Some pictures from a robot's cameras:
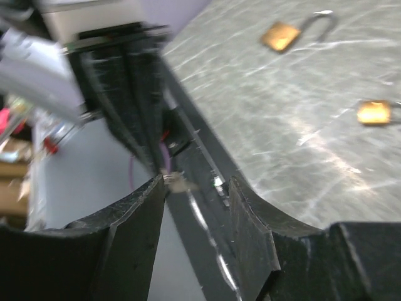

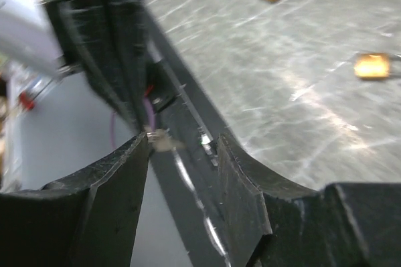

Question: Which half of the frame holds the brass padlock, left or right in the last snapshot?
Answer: Right

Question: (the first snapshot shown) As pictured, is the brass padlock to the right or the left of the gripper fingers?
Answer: Right

